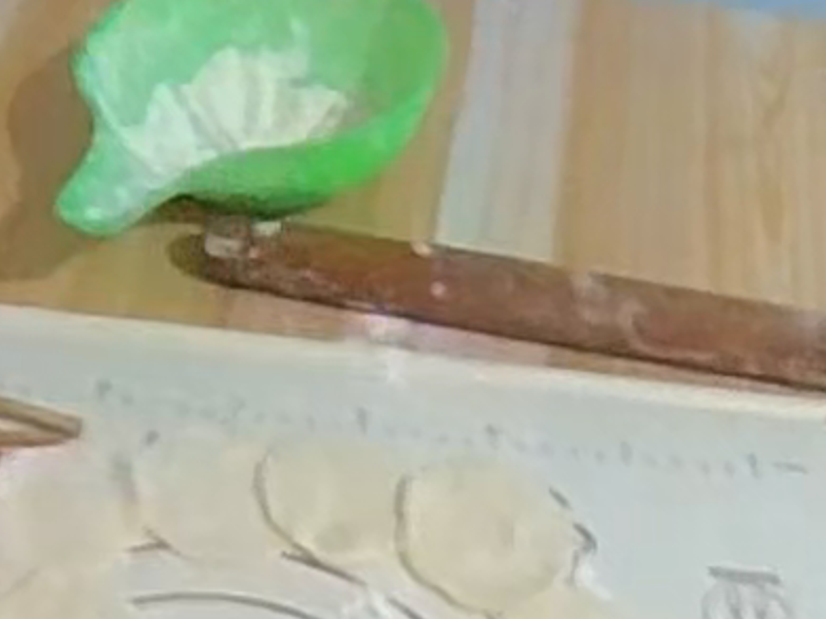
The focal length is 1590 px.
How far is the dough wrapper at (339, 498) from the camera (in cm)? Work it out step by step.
Opposite edges: (258, 483), (402, 483)
True size: about 4.9 cm
Size in pixels = 402 - 258 = 144 px
Depth = focal length * true size / size in pixels = 1590 * 4.9 / 144 = 54.1 cm
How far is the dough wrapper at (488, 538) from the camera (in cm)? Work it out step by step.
Opposite edges: (397, 538), (580, 538)
True size: about 6.2 cm
Size in pixels = 580 - 397 = 183 px
Depth = focal length * true size / size in pixels = 1590 * 6.2 / 183 = 53.9 cm
